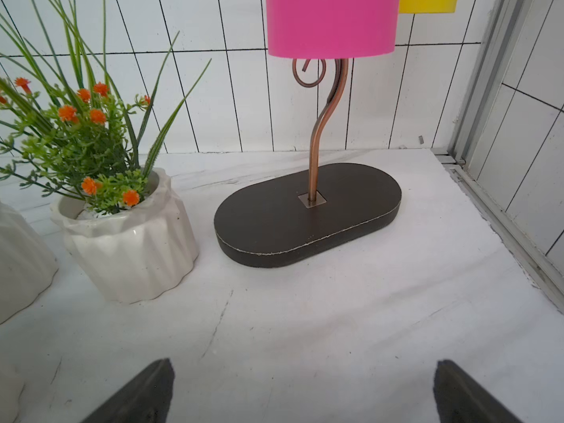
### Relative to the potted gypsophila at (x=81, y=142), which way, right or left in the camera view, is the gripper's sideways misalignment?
right

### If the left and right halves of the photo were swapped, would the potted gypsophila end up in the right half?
yes

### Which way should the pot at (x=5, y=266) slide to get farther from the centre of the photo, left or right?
left

